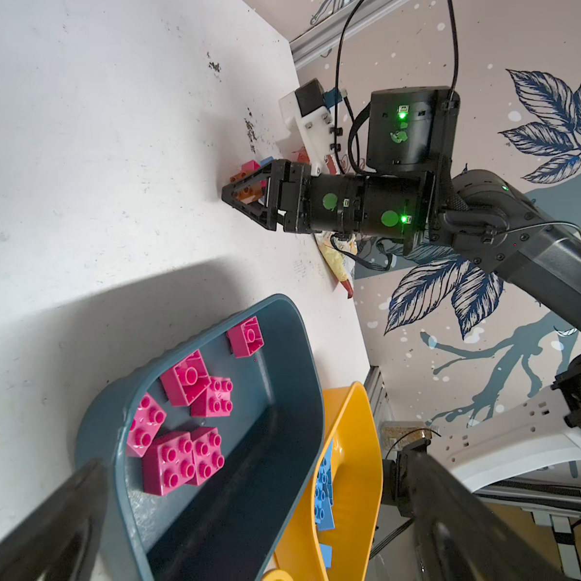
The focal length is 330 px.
What is the fingertip distance to the dark teal tray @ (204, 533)? I need it in cm. A rough figure will do. Leave out the unit.
23

